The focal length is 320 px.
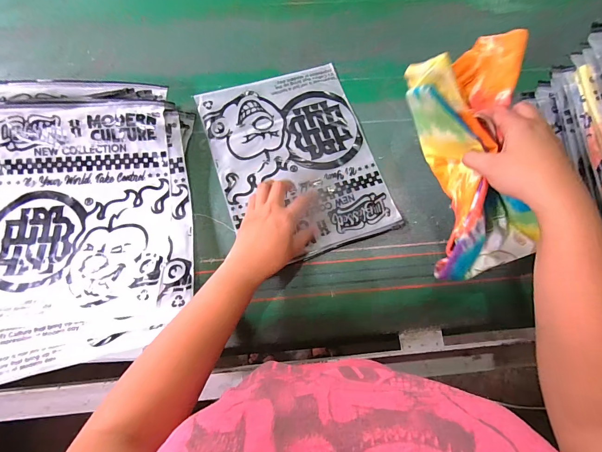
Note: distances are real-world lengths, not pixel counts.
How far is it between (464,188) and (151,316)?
1.346ft

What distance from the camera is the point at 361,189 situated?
0.515 m

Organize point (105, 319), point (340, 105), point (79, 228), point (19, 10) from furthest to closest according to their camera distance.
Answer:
1. point (19, 10)
2. point (340, 105)
3. point (79, 228)
4. point (105, 319)

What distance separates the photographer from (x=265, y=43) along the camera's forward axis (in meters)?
0.631

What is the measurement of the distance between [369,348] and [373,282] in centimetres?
9.3

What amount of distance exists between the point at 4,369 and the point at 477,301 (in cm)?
63.5

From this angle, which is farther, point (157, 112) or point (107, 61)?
point (107, 61)

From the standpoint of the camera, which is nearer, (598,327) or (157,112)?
(598,327)

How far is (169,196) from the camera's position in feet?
1.584

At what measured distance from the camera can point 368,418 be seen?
0.219m

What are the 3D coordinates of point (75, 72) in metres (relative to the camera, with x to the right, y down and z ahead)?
(-0.403, -0.275, 0.581)

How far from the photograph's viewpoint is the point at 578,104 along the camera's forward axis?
17.99 inches

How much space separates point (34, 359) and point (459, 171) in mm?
572

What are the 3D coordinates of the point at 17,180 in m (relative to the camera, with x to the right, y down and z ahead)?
(-0.422, -0.067, 0.482)

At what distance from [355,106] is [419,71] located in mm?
210

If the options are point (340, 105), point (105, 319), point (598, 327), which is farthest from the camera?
point (340, 105)

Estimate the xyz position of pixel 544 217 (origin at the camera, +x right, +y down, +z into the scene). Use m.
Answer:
(0.221, -0.008, 0.295)

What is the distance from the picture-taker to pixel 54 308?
408mm

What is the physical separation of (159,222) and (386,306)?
354 mm

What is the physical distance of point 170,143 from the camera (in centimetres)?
48.6

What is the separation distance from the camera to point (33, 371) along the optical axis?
39.9cm

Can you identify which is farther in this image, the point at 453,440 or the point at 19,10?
the point at 19,10

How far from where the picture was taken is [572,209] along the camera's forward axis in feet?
0.909
